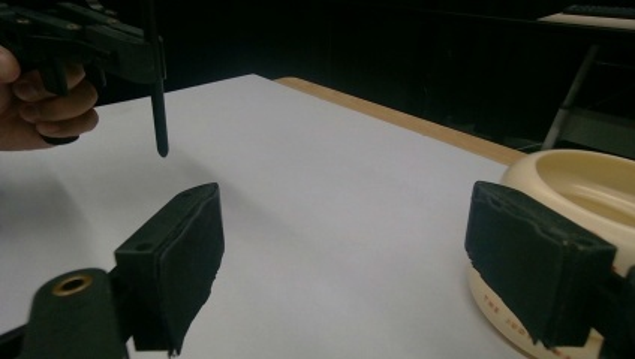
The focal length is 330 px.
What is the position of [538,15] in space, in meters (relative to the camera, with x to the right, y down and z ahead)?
(1.117, -0.826, 1.629)

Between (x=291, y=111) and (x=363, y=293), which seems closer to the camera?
(x=363, y=293)

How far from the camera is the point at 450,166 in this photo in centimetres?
38.1

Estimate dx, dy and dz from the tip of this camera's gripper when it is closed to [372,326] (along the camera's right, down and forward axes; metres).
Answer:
(0.026, 0.088, 0.095)

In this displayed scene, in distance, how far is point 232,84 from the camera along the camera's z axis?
2.029ft

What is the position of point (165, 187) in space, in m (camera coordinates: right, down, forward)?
(-0.154, 0.009, 0.329)

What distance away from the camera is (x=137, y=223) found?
0.283m

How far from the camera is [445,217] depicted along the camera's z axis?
303 mm

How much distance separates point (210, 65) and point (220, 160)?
1.073 m

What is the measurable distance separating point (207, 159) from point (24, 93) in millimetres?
180

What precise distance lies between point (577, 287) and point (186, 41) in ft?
4.471

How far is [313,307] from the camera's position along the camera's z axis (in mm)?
218

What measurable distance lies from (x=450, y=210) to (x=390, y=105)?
1402 millimetres

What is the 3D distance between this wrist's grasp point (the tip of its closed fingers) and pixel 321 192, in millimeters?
219

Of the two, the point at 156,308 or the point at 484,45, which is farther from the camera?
the point at 484,45

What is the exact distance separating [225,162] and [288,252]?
16.1 cm

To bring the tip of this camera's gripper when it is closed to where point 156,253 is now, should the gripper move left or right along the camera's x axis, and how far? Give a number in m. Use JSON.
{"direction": "left", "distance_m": 0.038}

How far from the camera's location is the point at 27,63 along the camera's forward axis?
20.6 cm

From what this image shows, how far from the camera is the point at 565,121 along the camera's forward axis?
142.0 cm

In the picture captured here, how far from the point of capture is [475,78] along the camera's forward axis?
192.4 cm

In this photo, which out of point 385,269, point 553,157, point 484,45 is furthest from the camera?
point 484,45

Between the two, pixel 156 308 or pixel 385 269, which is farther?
pixel 385 269

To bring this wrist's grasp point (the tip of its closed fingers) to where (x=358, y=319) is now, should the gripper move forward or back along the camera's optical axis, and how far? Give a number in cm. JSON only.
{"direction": "forward", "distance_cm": 9.9}

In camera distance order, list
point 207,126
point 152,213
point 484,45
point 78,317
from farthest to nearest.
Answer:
point 484,45 → point 207,126 → point 152,213 → point 78,317

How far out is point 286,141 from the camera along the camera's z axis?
42.7 centimetres

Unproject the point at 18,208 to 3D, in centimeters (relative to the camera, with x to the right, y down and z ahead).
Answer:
(-27.0, 2.7, 29.3)

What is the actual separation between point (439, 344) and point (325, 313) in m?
0.072
